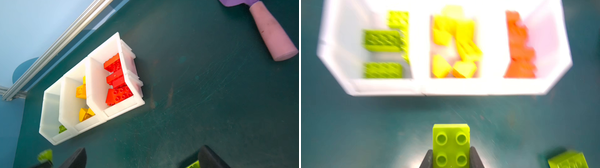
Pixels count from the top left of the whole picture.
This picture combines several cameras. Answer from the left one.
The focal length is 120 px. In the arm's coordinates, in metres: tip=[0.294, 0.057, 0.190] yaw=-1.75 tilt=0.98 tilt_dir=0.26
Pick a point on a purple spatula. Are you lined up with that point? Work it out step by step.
Purple spatula: at (272, 32)
Going straight down, the gripper lands at: (186, 142)
Gap right in the image ≈ 0.160 m
Gap up in the image ≈ 0.153 m
Image right, in the arm's axes = (cos(yaw), sin(yaw)) = (cos(-1.75), sin(-1.75)) = (-0.178, -0.984)
Image up, in the arm's axes = (-sin(yaw), cos(yaw)) = (0.984, -0.178)
Move = gap right · image right + gap up · image up = 0.160 · (-0.178, -0.984) + 0.153 · (0.984, -0.178) = (0.122, -0.185) m
Goal = tip + move = (0.294, 0.057) + (0.122, -0.185) = (0.416, -0.128) m
Distance to move = √(0.122² + (-0.185)²) = 0.222 m
Lined up (within 0.02 m)? 0.222 ≥ 0.02, so no
